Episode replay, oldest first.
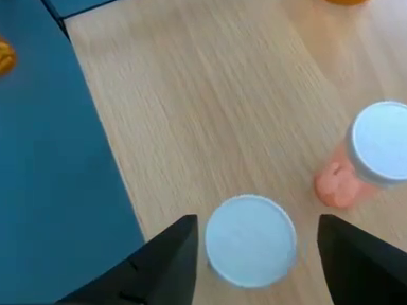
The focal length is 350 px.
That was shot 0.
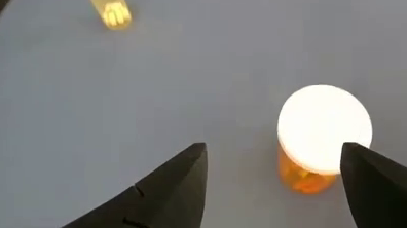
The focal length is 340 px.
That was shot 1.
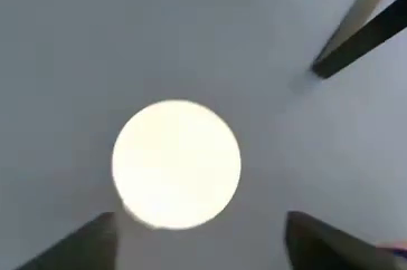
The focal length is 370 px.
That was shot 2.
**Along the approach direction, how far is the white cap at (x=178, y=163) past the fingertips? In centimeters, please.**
Estimated 2.5 cm.

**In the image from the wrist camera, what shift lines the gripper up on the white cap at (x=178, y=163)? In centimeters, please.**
Roughly 1.0 cm to the left and 1.3 cm up.

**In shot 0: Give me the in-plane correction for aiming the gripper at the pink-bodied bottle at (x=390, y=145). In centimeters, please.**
3.7 cm to the right and 2.7 cm up, roughly.

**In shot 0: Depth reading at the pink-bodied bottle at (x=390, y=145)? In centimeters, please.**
The depth is 10.5 cm.

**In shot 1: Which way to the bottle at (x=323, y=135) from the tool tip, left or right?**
The answer is right.

